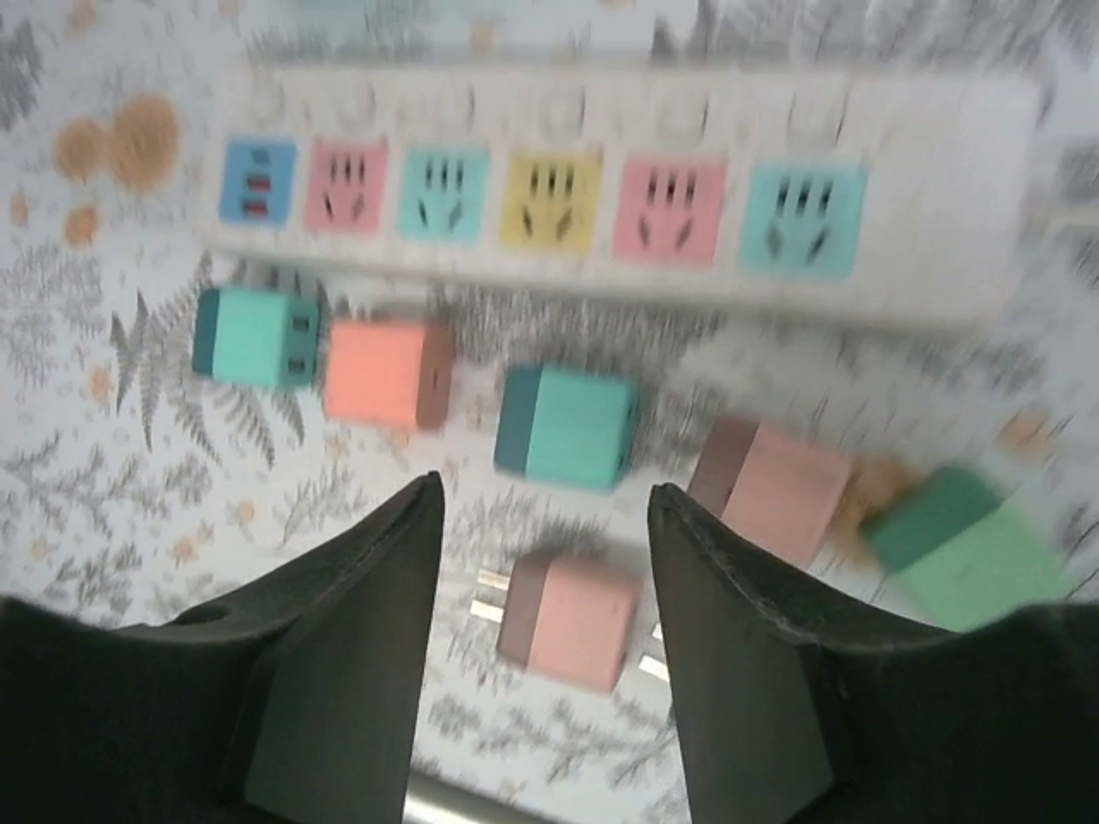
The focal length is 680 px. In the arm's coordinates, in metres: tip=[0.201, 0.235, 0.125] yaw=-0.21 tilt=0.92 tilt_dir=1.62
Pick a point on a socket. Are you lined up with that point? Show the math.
Socket: at (802, 213)
Spot straight below the gripper: (644, 462)
Gap right in the image ≈ 0.056 m
Gap up in the image ≈ 0.082 m
Image right, in the arm's axes = (cos(yaw), sin(yaw)) = (cos(-0.21), sin(-0.21)) = (0.978, -0.208)
Image up, in the arm's axes = (-sin(yaw), cos(yaw)) = (0.208, 0.978)
Move = gap right · image right + gap up · image up = 0.056 · (0.978, -0.208) + 0.082 · (0.208, 0.978) = (0.072, 0.069) m
New position = tip + move = (0.201, 0.235) + (0.072, 0.069) = (0.273, 0.304) m
Distance to move = √(0.072² + 0.069²) = 0.100 m
Lined up (within 0.02 m)? 0.100 ≥ 0.02, so no
